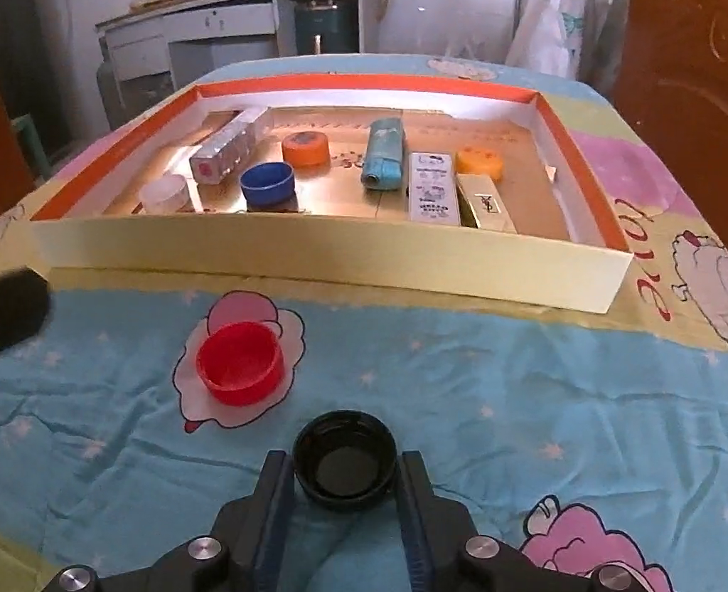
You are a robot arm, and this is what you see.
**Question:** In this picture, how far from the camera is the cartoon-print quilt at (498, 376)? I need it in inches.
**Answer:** 6 inches

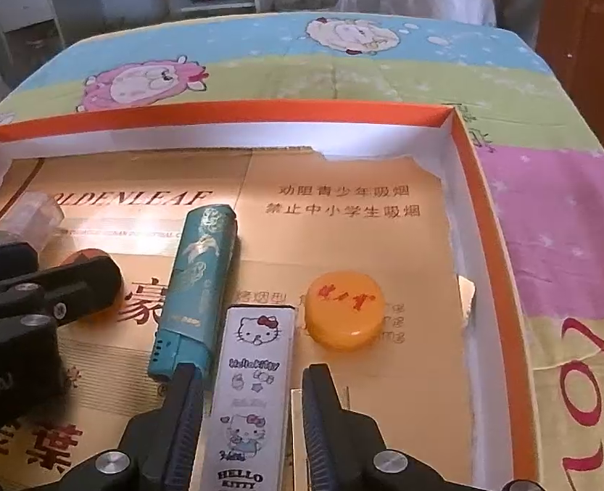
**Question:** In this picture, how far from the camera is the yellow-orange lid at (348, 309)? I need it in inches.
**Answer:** 6 inches

